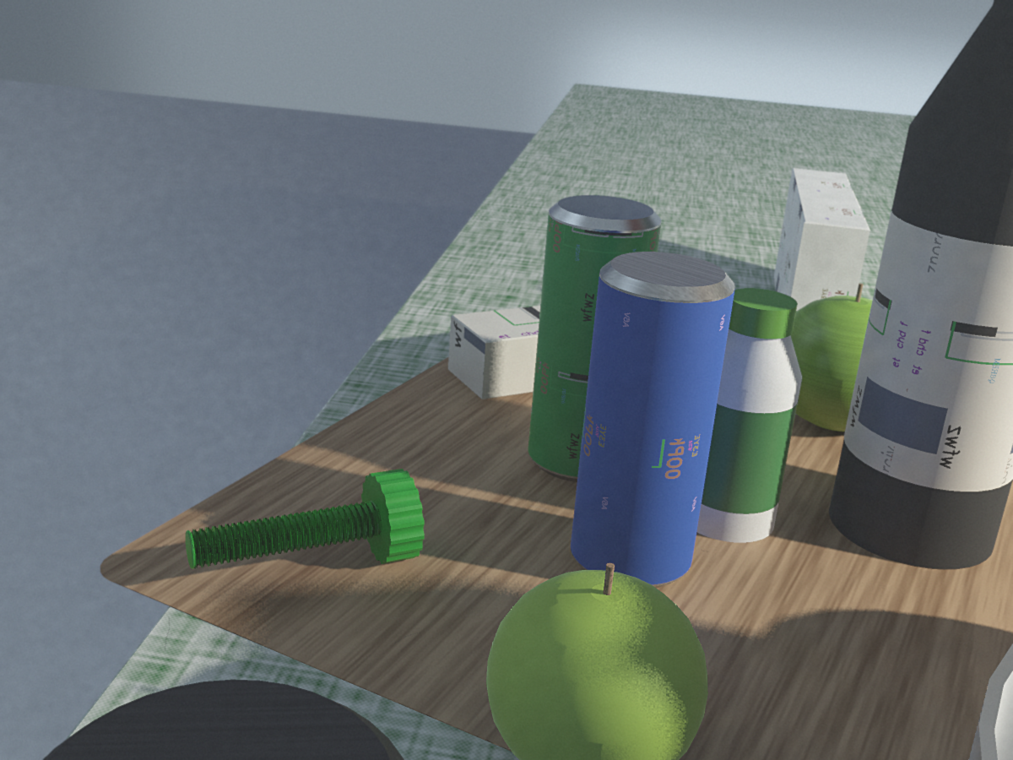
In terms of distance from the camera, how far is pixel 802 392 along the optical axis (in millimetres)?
608

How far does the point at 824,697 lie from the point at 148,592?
264mm

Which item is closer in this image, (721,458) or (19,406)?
(721,458)

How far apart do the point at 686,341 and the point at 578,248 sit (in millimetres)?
102

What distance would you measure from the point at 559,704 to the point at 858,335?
33.7 cm

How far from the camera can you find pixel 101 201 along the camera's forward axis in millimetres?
3412

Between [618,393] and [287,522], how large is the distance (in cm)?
14.3

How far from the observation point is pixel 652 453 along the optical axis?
440 millimetres

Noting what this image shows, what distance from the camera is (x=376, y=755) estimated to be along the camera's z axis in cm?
21.4

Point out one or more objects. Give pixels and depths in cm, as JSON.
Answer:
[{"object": "bolt", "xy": [371, 519], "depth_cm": 46.3}, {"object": "bottle", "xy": [751, 419], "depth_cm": 48.7}]

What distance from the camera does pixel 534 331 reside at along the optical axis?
25.39 inches

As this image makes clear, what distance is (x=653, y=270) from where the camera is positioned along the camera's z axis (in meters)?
0.435

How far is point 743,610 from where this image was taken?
46.2 cm

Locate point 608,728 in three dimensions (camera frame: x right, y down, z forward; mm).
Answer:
(30, 102, 327)

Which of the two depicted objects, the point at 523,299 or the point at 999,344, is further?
the point at 523,299

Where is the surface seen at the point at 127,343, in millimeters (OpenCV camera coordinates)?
(-810, -79, 2390)

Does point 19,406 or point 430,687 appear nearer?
point 430,687

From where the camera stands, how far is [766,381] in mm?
482
